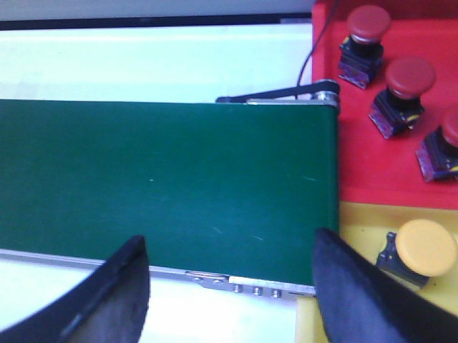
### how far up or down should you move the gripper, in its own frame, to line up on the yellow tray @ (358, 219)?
Down: 8.9 cm.

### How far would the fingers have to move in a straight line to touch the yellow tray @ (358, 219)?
23.5 cm.

